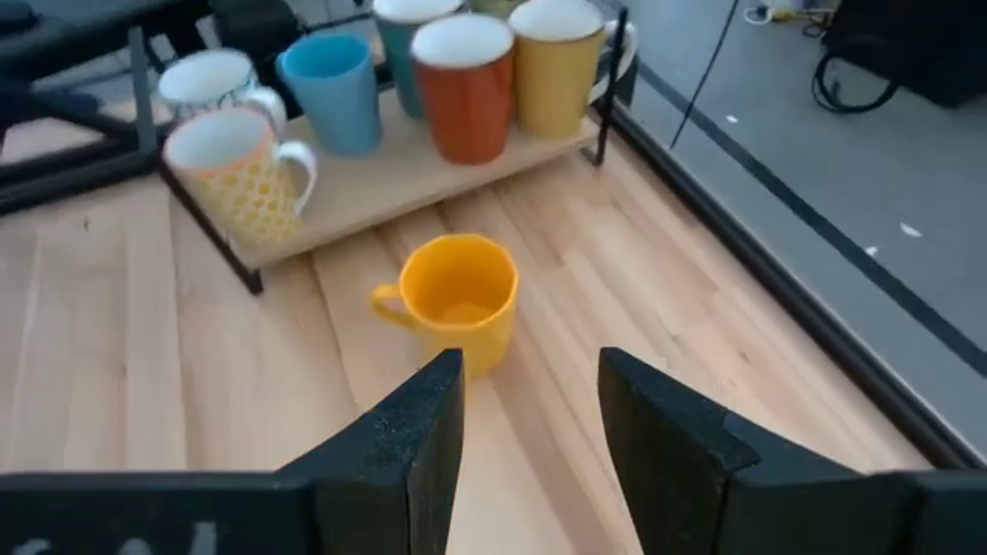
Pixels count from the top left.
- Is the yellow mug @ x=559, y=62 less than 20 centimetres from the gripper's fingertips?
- no
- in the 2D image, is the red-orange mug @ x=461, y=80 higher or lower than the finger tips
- In the 2D image, the red-orange mug @ x=461, y=80 appears higher than the finger tips.
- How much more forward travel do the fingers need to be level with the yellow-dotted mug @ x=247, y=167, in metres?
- 0.30 metres in the pointing direction.
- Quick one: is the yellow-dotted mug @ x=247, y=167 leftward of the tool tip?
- yes
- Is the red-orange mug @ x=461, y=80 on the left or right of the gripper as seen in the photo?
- Pretty sure it's left.
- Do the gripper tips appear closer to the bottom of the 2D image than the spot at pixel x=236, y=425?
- No.
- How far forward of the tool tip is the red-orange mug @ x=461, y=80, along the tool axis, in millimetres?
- 378 millimetres forward.
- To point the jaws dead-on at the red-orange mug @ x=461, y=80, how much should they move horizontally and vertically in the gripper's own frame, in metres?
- You'd move 0.04 metres left and 0.06 metres up.
